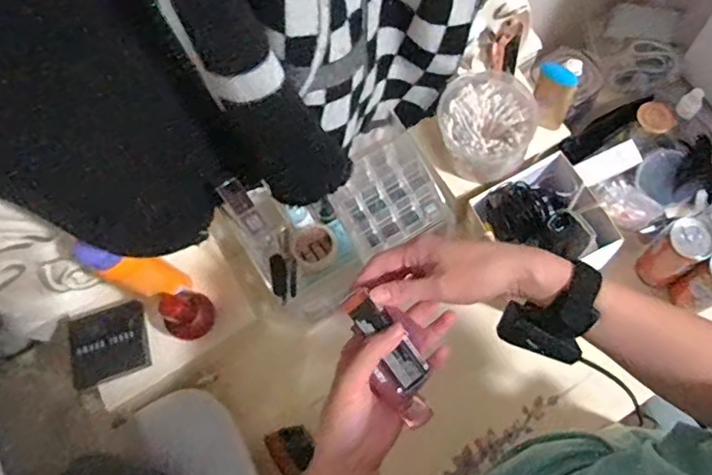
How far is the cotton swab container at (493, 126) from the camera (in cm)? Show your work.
Edges: (485, 70), (485, 183)
Actual span ≈ 13.9 cm
Span in pixels = 183 - 70 = 113 px
Focal length ≈ 560 px
Distance from the camera = focal length · actual span / span in pixels = 560 · 13.9 / 113 = 68.9 cm
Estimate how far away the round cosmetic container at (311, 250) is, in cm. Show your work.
Edges: (316, 223), (316, 271)
Actual span ≈ 5.5 cm
Span in pixels = 271 - 223 = 48 px
Distance from the camera = focal length · actual span / span in pixels = 560 · 5.5 / 48 = 64.2 cm
